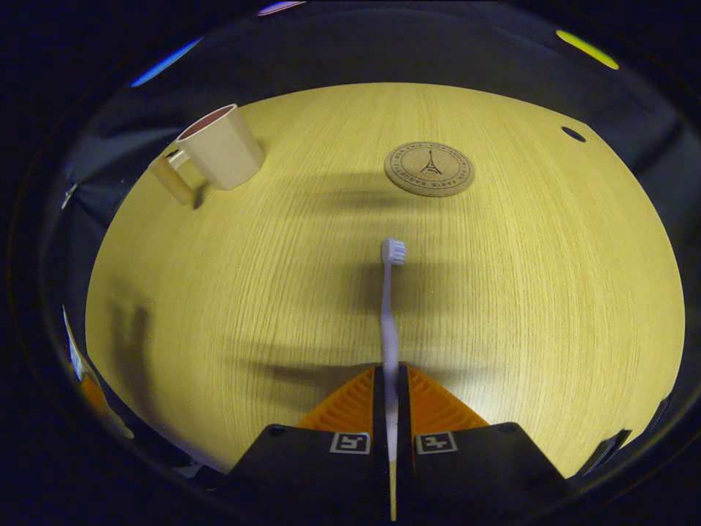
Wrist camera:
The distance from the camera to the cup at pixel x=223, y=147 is 18 centimetres.
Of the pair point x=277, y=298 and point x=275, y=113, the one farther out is point x=275, y=113.
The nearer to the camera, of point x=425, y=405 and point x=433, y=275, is point x=425, y=405.
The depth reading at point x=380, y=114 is 27 centimetres.
